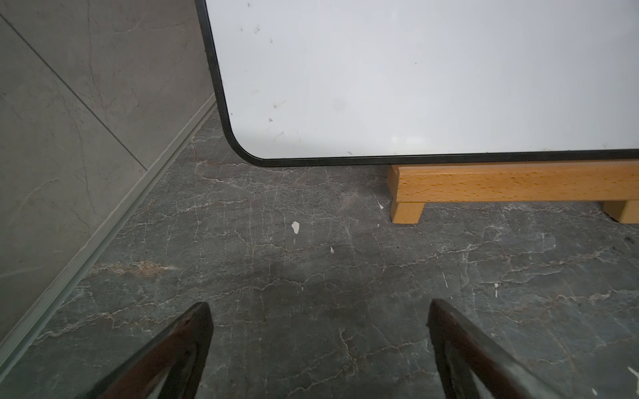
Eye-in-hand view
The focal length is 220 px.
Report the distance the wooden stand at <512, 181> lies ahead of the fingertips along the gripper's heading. 48 millimetres.
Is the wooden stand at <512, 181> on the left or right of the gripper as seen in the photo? Right, as far as I can tell.
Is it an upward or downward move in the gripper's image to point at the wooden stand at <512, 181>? Go up to aim at the wooden stand at <512, 181>.
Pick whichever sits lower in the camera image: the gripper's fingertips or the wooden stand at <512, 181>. In the camera image, the gripper's fingertips appear lower than the wooden stand at <512, 181>.
